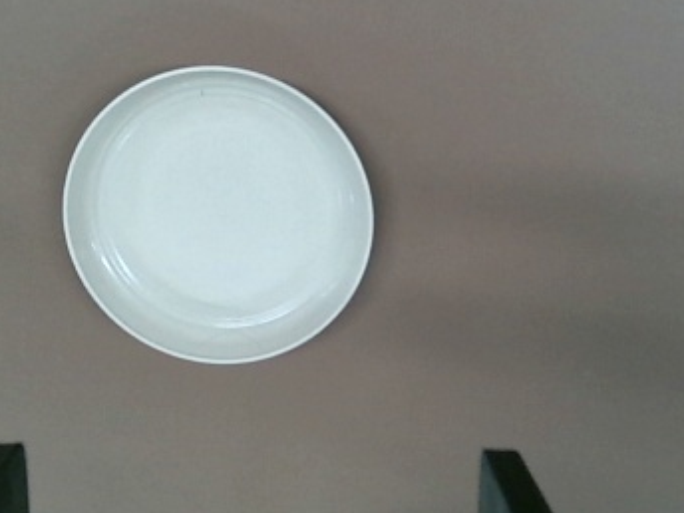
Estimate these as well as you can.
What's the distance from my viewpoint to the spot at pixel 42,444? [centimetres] About 57.6 cm
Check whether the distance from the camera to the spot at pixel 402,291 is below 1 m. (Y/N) Y
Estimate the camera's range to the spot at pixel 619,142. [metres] About 0.498 m
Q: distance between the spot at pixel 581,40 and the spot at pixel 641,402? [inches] About 10.3 in
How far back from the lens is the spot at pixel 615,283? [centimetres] About 53.2 cm
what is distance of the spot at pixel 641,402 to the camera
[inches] About 22.2 in
